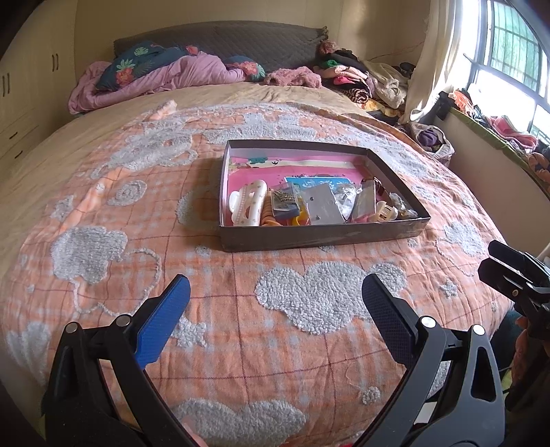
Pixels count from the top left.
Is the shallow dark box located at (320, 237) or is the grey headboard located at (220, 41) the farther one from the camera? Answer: the grey headboard
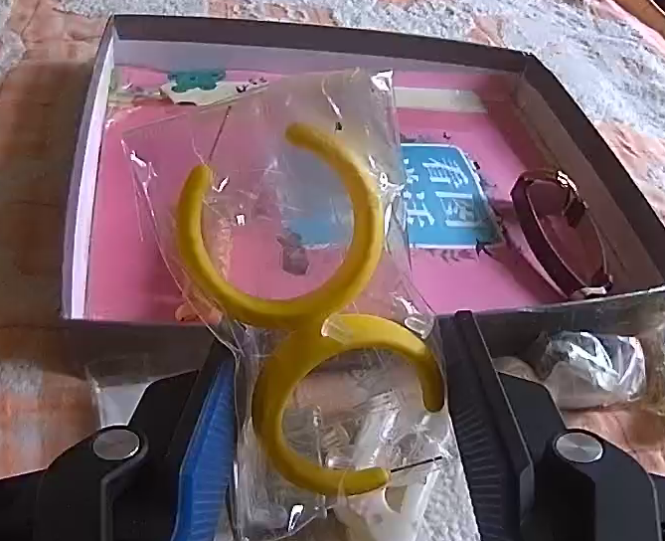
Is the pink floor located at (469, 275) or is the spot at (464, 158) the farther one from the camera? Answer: the spot at (464, 158)
